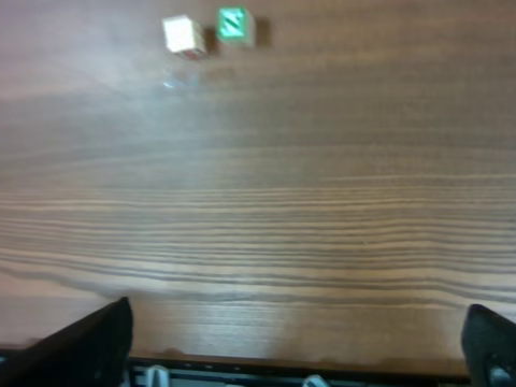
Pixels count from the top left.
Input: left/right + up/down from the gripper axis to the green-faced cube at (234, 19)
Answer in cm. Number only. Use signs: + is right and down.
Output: [-6.6, -8.5]
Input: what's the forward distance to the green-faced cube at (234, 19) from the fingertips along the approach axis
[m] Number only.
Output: 0.320
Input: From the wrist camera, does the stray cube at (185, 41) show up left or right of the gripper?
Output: left
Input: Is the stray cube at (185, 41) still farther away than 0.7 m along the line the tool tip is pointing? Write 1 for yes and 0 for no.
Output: 0
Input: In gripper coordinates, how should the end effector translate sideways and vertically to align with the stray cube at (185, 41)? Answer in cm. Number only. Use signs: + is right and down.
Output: [-12.0, -6.5]
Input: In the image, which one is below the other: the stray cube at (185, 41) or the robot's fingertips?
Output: the robot's fingertips
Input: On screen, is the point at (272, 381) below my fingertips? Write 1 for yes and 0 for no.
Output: 1
